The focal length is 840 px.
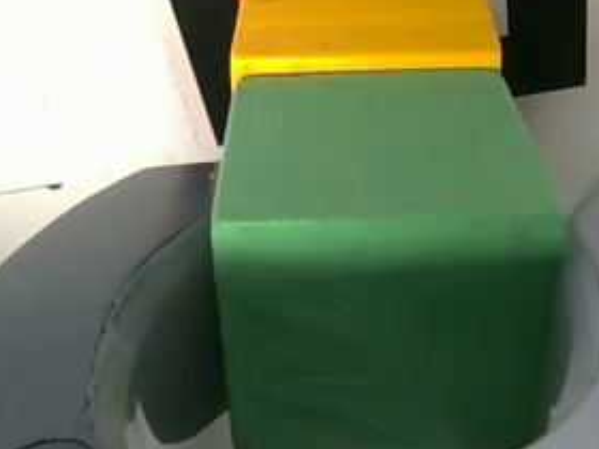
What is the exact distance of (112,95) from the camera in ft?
0.736

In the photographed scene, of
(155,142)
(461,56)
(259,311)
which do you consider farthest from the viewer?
(155,142)

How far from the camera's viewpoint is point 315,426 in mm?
104

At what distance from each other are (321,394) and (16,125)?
161 millimetres

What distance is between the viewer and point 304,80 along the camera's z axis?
119 millimetres

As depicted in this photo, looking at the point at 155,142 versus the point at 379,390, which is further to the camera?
the point at 155,142

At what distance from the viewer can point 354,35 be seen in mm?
128

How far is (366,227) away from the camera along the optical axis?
0.093 meters

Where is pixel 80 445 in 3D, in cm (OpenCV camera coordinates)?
(-2.0, 2.0, 7.4)

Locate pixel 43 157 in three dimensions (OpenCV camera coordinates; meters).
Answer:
(-0.074, -0.020, 0.238)

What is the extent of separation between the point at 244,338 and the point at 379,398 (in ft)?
0.060

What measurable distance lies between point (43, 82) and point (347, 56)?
0.127 meters

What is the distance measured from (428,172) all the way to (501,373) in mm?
25

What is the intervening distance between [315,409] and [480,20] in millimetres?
65

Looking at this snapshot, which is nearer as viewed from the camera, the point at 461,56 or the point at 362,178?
the point at 362,178

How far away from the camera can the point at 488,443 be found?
105 mm

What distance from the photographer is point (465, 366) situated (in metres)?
0.099

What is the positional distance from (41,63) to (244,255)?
0.147 m

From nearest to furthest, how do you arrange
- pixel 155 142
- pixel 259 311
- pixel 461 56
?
pixel 259 311
pixel 461 56
pixel 155 142

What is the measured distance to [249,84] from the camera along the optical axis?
0.120 m

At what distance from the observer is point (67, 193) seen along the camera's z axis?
24.6 cm

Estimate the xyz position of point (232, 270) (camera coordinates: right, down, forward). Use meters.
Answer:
(-0.008, 0.005, 0.094)
